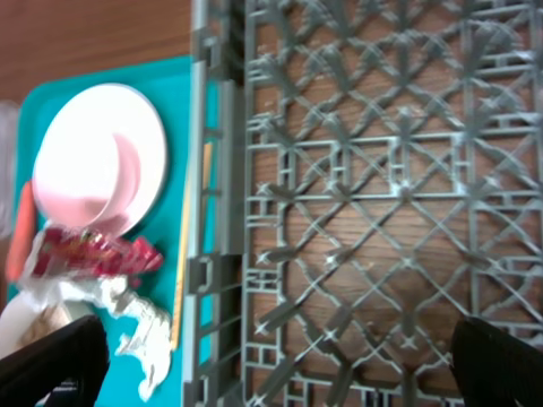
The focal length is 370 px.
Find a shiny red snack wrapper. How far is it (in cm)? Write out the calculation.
Pixel: (80, 253)
Edges: (36, 252), (157, 252)
Size in pixels = 157 - 36 = 121 px
True size ≈ 12.8 cm
Distance = focal length * true size / size in pixels = 370 * 12.8 / 121 = 39.1 cm
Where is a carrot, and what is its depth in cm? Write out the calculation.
Pixel: (19, 247)
Edges: (13, 280), (32, 194)
Size in pixels = sqrt((32 - 13)^2 + (280 - 194)^2) = 88 px
True size ≈ 10.9 cm
Distance = focal length * true size / size in pixels = 370 * 10.9 / 88 = 45.8 cm
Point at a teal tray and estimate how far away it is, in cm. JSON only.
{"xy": [158, 78], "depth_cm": 43.3}
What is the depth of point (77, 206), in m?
0.446
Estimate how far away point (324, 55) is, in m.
0.346
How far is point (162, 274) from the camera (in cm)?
40.8
